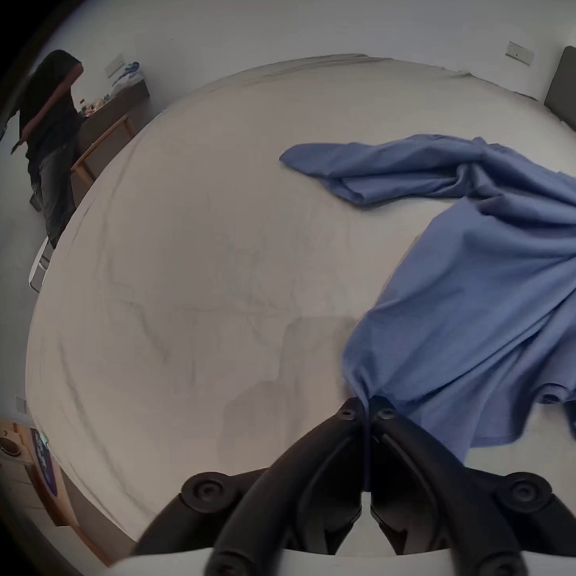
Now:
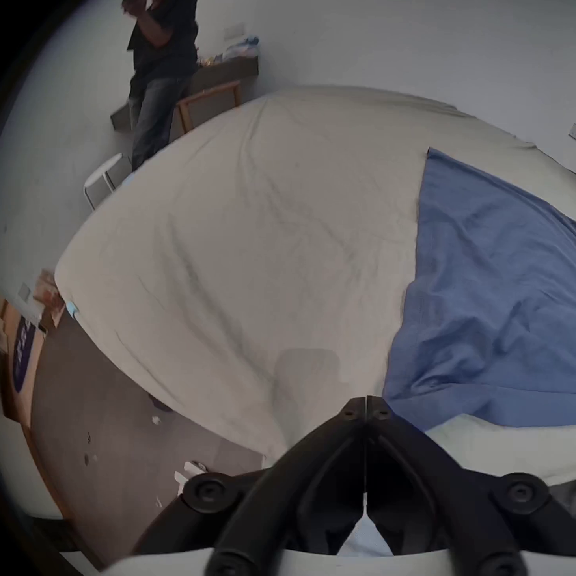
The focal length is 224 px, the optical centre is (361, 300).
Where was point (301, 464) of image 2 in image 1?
on the gripper
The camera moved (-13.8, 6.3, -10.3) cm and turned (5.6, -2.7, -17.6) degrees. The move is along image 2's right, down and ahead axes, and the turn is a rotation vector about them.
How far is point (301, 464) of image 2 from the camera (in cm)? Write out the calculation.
In image 1: it moves with the camera, so can't triangulate
Depth by eye ≈ 5.5 cm
